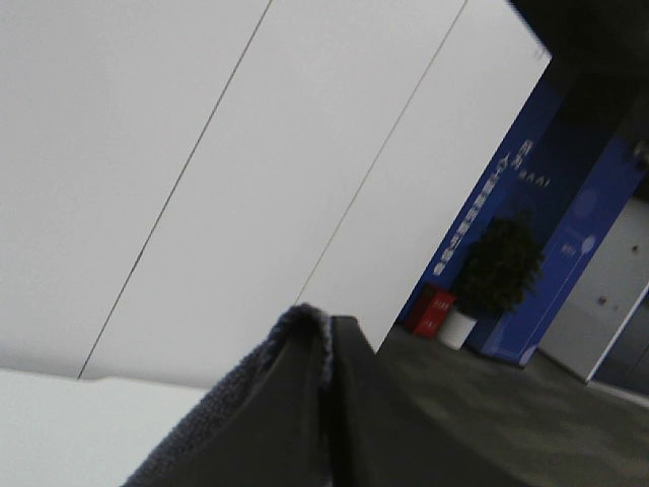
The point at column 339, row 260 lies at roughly 1.23 meters from the camera.
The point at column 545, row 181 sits 5.28 meters from the camera.
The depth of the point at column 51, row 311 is 0.93 meters.
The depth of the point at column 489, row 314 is 5.58 meters.
